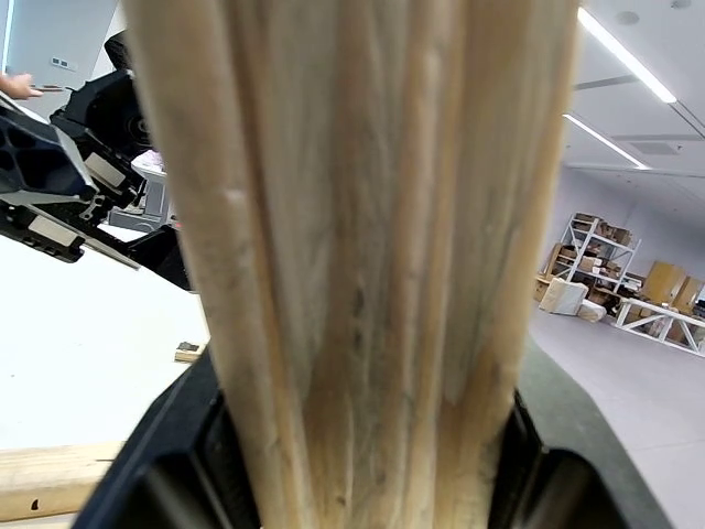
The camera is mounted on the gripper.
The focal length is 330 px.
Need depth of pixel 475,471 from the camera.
6.1 centimetres
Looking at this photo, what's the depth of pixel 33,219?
17.7 centimetres
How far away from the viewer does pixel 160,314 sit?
42.8 centimetres
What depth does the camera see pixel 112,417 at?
26.1 centimetres
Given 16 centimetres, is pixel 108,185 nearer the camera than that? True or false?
false
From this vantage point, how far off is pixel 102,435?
24.3 centimetres
